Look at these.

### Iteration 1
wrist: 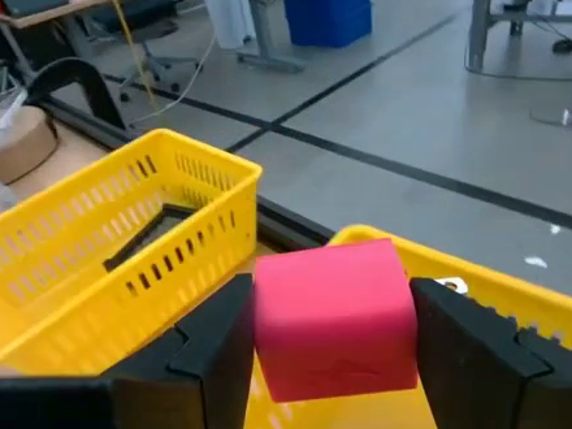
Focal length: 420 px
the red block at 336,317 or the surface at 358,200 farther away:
the surface at 358,200

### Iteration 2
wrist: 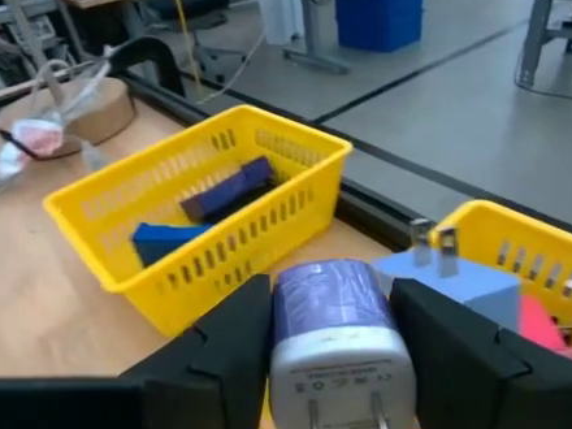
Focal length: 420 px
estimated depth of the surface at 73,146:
41 cm
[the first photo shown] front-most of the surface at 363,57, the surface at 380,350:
the surface at 380,350
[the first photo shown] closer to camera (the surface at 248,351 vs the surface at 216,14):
the surface at 248,351
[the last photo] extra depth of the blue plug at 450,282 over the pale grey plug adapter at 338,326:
5 cm
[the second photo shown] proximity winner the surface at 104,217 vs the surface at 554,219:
the surface at 104,217
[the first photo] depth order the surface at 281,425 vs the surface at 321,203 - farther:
the surface at 321,203
